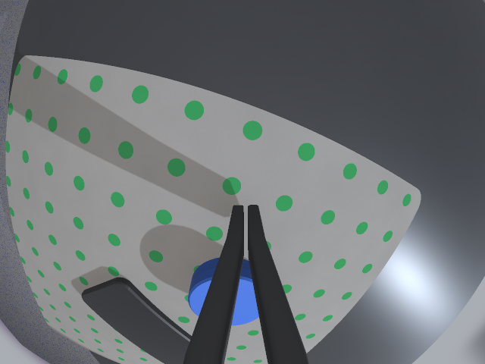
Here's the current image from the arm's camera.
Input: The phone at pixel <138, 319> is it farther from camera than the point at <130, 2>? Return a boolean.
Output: true
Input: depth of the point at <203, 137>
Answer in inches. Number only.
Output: 4.3
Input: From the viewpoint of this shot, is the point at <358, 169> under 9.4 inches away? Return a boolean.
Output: true
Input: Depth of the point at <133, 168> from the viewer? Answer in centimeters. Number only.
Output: 11.1
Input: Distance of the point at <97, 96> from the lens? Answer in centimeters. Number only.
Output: 9.7
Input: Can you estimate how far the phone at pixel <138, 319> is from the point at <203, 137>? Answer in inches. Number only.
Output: 6.4
